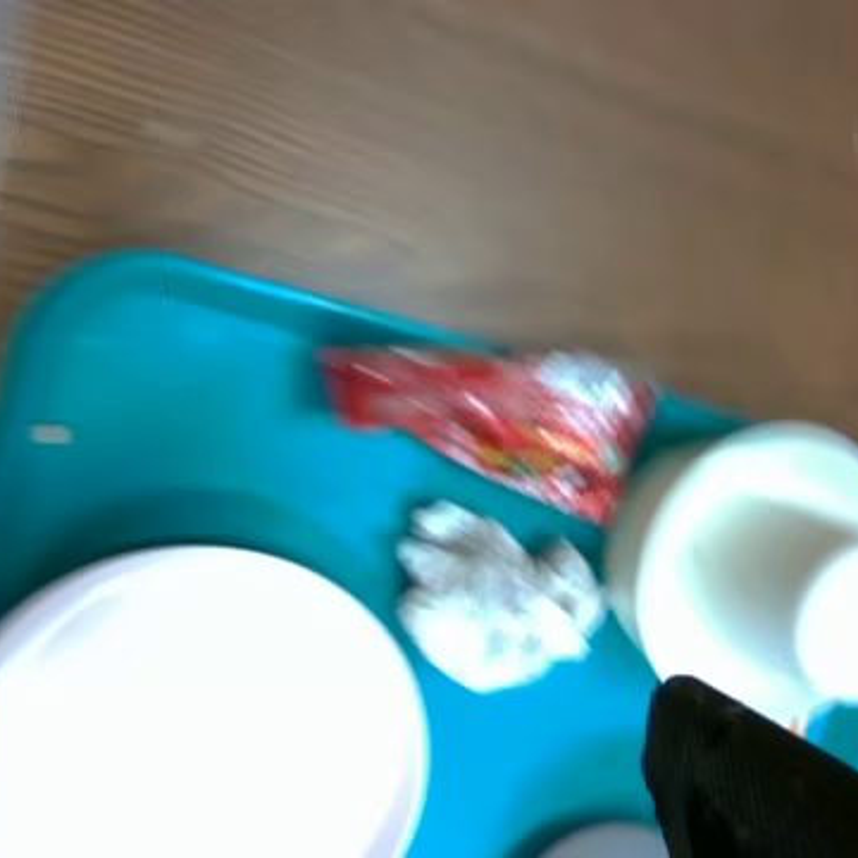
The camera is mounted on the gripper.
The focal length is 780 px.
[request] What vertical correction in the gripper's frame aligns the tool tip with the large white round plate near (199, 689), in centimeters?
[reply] 15 down
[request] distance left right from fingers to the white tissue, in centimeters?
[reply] 7 to the right
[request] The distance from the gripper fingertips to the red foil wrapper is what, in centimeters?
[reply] 23
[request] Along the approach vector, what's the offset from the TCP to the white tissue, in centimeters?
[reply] 18
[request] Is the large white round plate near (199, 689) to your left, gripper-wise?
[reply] yes
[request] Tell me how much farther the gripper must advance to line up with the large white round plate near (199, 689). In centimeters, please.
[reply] 16
